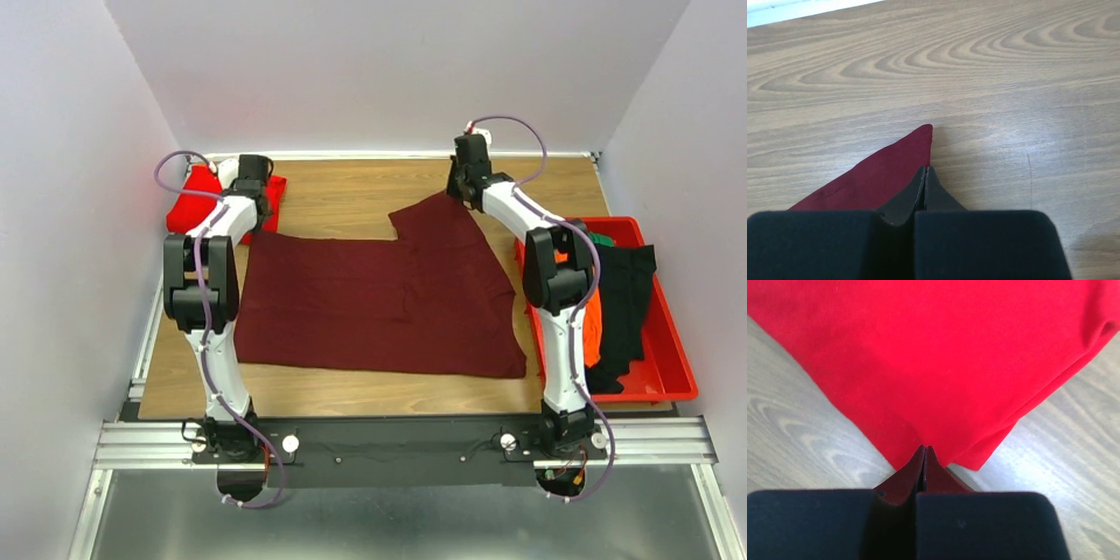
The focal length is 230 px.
Question: For the point at (1092, 486) and the folded bright red t-shirt seen at (933, 356), which is farther from the camera?
Answer: point at (1092, 486)

Question: I'd like the distance from the camera to the point at (873, 420). Measure in cm.
Answer: 16.4

Question: Give the depth of the point at (771, 366) relative to the camera. Measure in cm.
Answer: 17.8

Question: how far away is the point at (1041, 443) from the camera in this shot
Measure in cm.
Answer: 19.5

